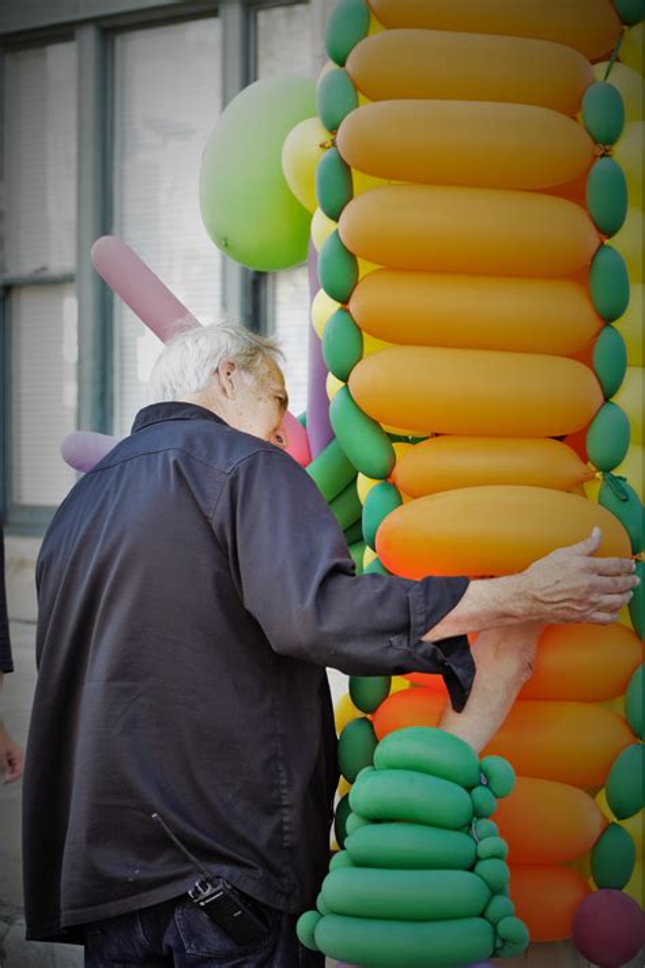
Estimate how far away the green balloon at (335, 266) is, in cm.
552.3
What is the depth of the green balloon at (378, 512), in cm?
551.8
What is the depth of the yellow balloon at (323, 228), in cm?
565.8
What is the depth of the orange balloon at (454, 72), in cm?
542.8
